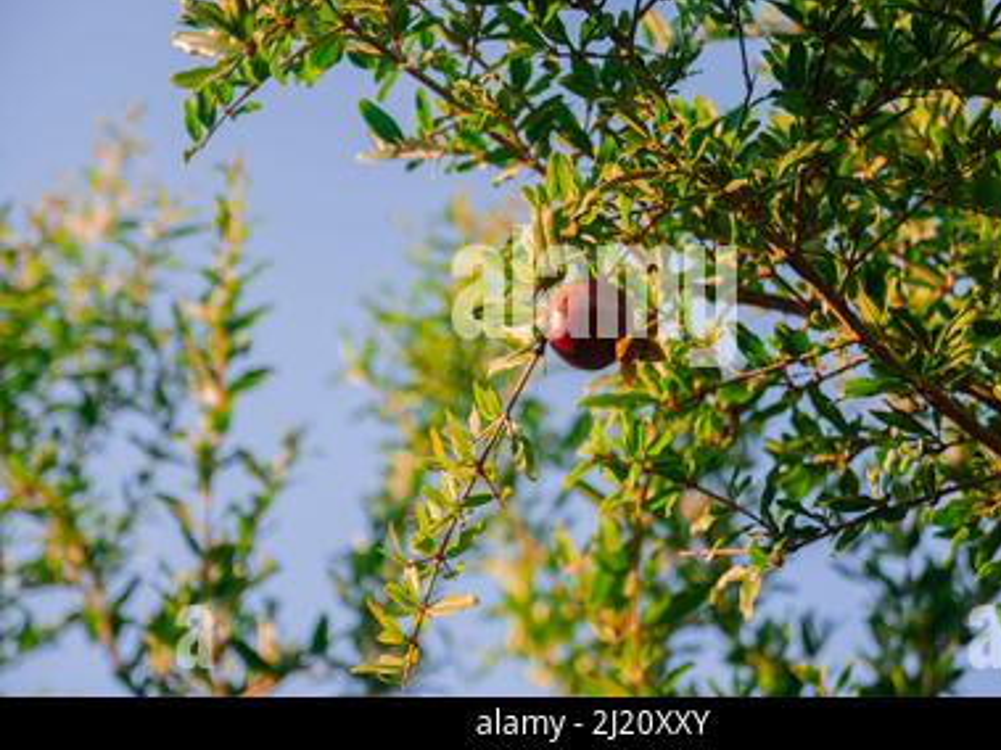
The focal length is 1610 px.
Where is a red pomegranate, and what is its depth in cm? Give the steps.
Position in the image: (585, 323)
Edge pixels: (579, 368), (592, 281)
Apparent size = sqrt((592 - 579)^2 + (368 - 281)^2) = 88 px
True size ≈ 7.0 cm
Depth = focal length * true size / apparent size = 1610 * 7.0 / 88 = 128.1 cm
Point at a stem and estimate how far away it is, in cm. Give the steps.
Position in the image: (460, 511)
Edge pixels: (402, 685), (537, 341)
Apparent size = sqrt((537 - 402)^2 + (685 - 341)^2) = 370 px
True size ≈ 28.9 cm
Depth = focal length * true size / apparent size = 1610 * 28.9 / 370 = 125.8 cm
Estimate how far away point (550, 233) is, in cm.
117.5
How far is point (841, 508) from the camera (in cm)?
132.2
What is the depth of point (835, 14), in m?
1.218
